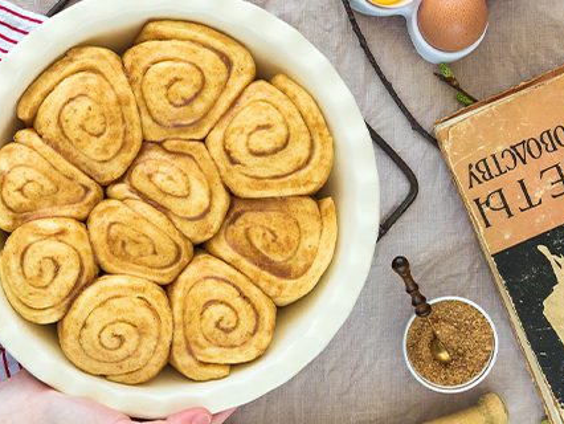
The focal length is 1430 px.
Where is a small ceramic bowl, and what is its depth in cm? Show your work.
Pixel: (460, 386)
Opposite edges: (432, 390), (479, 306)
Span in the image = √((479 − 432)² + (390 − 306)²) = 96 px
Physical span ≈ 6.3 cm
Depth = focal length × physical span ÷ span in the image = 1430 × 6.3 ÷ 96 = 93.8 cm
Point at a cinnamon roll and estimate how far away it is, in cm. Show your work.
Pixel: (86, 111)
Opposite edges: (57, 61), (121, 174)
Span in the image = √((121 − 57)² + (174 − 61)²) = 130 px
Physical span ≈ 7.4 cm
Depth = focal length × physical span ÷ span in the image = 1430 × 7.4 ÷ 130 = 81.4 cm
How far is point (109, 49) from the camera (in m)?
0.85
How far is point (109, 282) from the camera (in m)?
0.82
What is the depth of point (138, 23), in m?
0.84
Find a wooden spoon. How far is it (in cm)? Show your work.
Pixel: (421, 308)
Opposite edges: (397, 257), (446, 363)
Span in the image = √((446 − 397)² + (363 − 257)²) = 117 px
Physical span ≈ 7.4 cm
Depth = focal length × physical span ÷ span in the image = 1430 × 7.4 ÷ 117 = 90.4 cm
